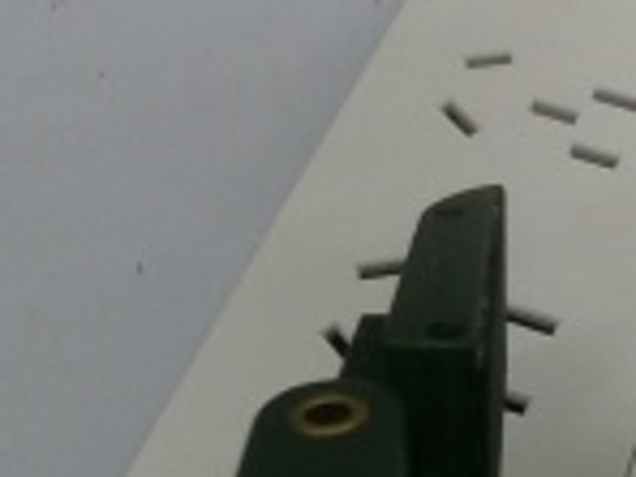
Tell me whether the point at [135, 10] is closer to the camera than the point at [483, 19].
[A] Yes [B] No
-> B
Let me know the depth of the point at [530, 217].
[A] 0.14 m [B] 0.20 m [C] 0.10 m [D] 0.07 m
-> A
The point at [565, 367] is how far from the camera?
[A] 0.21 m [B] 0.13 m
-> B
